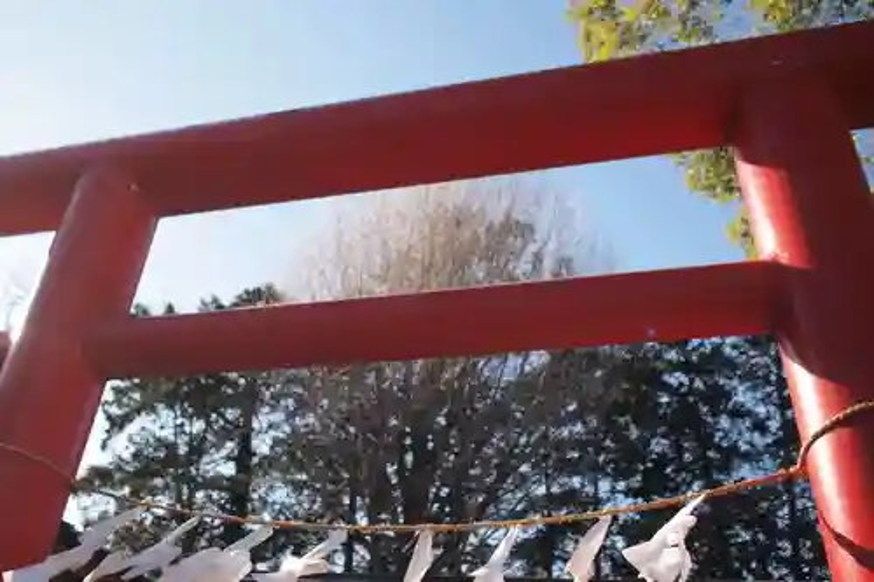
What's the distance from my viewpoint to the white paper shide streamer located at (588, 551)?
4.41 m
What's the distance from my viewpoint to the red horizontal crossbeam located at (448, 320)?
4.78 m
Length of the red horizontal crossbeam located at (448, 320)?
2.53 m
